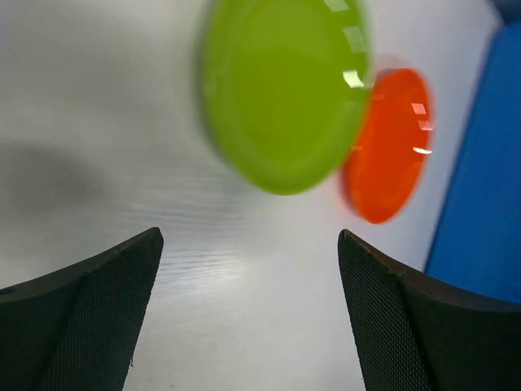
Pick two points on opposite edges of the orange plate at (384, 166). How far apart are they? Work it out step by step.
Physical size ~ 13.8 cm
Opposite edges: (365, 218), (419, 75)
Size in pixels = sqrt((419 - 365)**2 + (218 - 75)**2) = 153 px
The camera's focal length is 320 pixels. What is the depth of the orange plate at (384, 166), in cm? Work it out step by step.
Distance from the camera = focal length * physical size / size in pixels = 320 * 13.8 / 153 = 28.9 cm
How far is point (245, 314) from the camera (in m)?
0.238
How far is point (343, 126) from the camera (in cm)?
23.9
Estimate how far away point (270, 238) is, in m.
0.233
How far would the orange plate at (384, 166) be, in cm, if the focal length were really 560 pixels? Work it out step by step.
Distance from the camera = focal length * physical size / size in pixels = 560 * 13.8 / 153 = 50.5 cm
